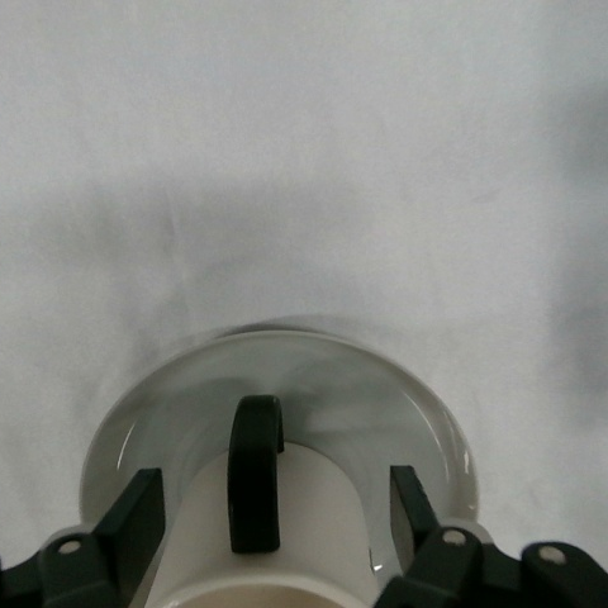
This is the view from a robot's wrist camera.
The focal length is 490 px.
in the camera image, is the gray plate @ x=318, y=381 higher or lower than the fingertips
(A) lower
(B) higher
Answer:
(B)
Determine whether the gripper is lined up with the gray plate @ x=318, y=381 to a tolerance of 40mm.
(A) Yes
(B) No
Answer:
(A)
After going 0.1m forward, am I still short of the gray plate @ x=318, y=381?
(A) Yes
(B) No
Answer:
(B)
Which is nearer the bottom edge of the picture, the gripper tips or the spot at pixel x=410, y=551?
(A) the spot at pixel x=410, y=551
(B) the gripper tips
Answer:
(A)
